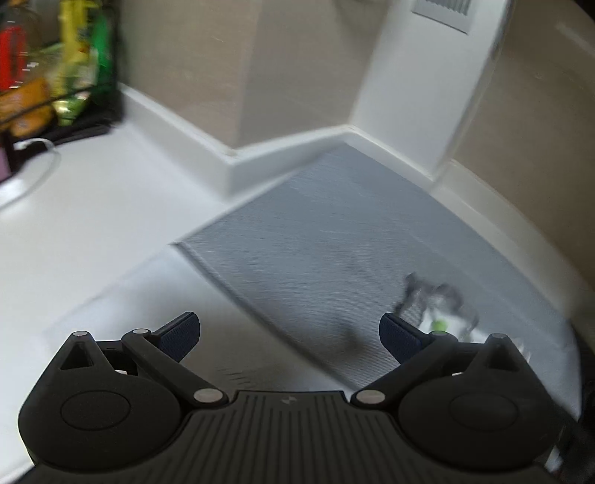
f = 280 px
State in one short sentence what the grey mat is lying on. The grey mat is lying on a white counter.
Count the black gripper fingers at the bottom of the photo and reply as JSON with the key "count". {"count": 2}
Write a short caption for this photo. Gripper above a kitchen counter
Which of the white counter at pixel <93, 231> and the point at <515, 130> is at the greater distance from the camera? the point at <515, 130>
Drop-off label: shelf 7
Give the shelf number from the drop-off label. Shelf 7
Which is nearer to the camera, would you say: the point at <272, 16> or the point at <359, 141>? the point at <272, 16>
